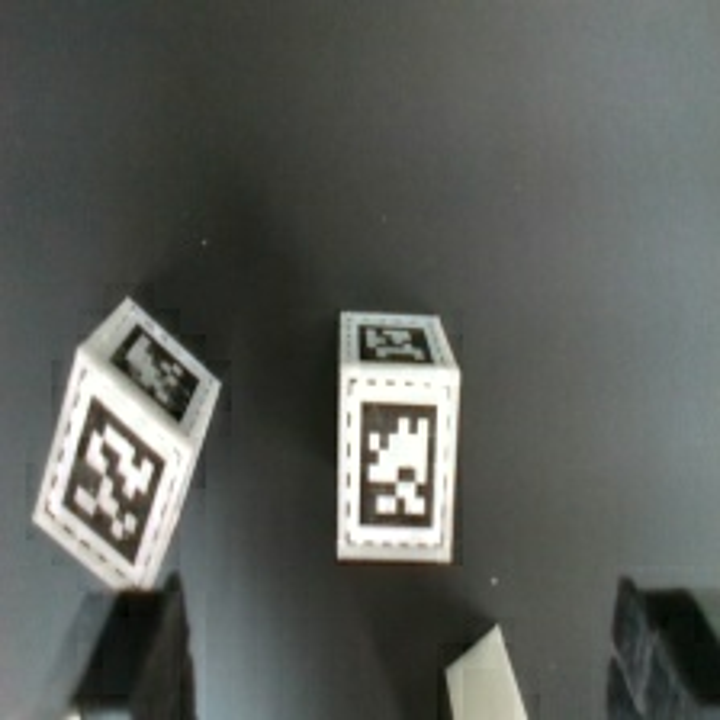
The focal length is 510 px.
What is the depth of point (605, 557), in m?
0.172
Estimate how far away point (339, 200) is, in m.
0.150
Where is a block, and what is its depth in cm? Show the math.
Pixel: (400, 403)
Opposite edges: (339, 437), (454, 437)
Size in the image = 454 - 339 = 115 px
True size ~ 3.0 cm
Depth = focal length * true size / size in the image = 510 * 3.0 / 115 = 13.3 cm
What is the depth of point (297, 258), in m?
0.152
